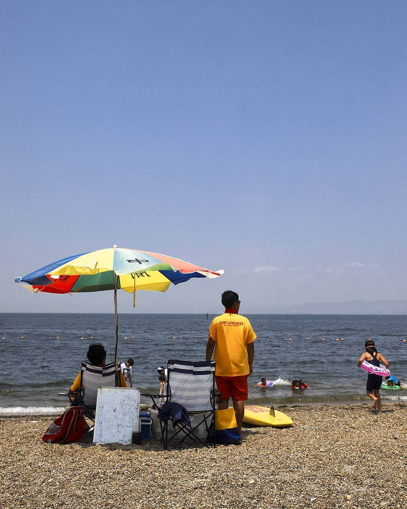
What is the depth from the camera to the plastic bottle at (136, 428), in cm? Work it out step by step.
Edges: (137, 415), (136, 444)
Physical size across the line of sight ~ 39.3 cm
Apparent size = sqrt((137 - 136)**2 + (444 - 415)**2) = 29 px
Focal length ~ 430 px
Depth = focal length * physical size / apparent size = 430 * 39.3 / 29 = 582.7 cm
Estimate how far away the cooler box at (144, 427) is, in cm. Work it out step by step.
Edges: (145, 411), (145, 440)
Physical size across the line of sight ~ 40.3 cm
Apparent size = 440 - 411 = 29 px
Depth = focal length * physical size / apparent size = 430 * 40.3 / 29 = 597.6 cm
